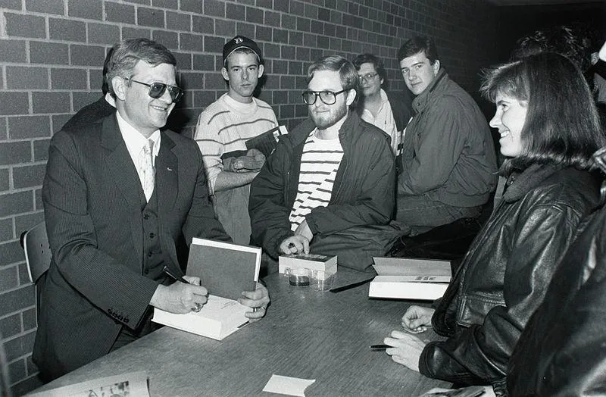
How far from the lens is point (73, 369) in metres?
2.11

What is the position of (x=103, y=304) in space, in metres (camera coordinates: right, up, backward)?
(-0.72, -0.38, -2.03)

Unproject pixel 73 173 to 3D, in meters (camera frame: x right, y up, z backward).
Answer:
(-0.85, 0.09, -2.09)

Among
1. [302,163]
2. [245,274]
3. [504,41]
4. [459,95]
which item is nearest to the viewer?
[245,274]

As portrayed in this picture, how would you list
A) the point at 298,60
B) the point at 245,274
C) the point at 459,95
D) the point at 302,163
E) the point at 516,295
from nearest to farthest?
the point at 516,295 → the point at 245,274 → the point at 302,163 → the point at 459,95 → the point at 298,60

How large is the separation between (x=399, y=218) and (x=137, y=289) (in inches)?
84.0

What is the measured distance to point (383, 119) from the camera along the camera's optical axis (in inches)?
193

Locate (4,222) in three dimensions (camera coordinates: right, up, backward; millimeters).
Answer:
(-1474, -118, -2785)

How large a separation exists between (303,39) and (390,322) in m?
3.69

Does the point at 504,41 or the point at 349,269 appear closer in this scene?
the point at 349,269

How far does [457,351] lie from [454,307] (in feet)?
0.94

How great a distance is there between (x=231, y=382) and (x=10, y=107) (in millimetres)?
1955

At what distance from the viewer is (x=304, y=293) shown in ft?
7.37

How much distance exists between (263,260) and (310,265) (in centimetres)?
107

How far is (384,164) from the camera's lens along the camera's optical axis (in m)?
3.02

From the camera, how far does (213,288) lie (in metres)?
2.02

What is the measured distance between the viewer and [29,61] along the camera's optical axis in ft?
9.20

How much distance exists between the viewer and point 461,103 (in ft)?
12.3

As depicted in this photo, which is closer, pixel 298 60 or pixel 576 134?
pixel 576 134

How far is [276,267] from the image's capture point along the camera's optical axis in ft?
11.5

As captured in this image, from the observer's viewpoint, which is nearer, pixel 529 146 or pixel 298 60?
pixel 529 146

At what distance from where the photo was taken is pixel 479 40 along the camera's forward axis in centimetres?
962

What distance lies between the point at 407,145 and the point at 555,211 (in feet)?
8.53
